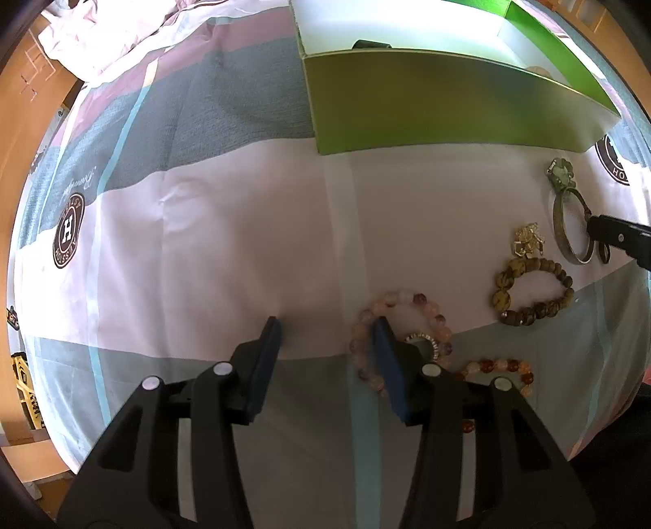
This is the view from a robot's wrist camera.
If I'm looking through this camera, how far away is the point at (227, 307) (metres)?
Roughly 0.127 m
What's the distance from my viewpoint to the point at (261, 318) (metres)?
Roughly 0.125 m
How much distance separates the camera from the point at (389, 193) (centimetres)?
Roughly 13.3 cm
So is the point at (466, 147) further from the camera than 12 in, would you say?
No
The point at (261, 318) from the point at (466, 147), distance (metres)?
Roughly 0.167 m
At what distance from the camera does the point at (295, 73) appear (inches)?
Roughly 6.4 in
